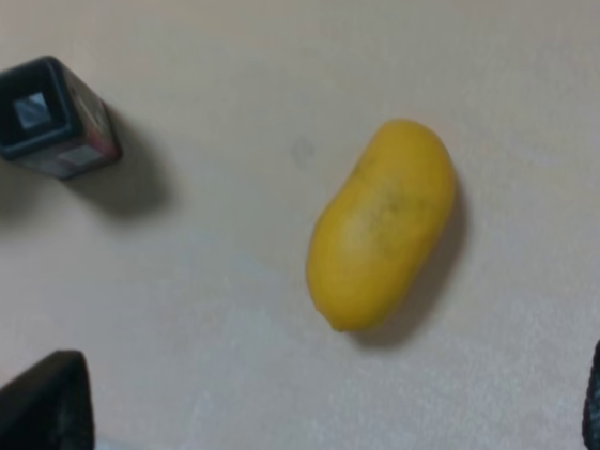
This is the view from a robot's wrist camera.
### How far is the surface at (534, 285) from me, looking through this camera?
~0.384m.

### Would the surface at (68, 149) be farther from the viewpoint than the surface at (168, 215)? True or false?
False.

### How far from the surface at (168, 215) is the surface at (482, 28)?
~0.218m.

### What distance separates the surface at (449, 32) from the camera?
~0.392m.

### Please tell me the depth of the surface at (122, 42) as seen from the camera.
~0.386m.

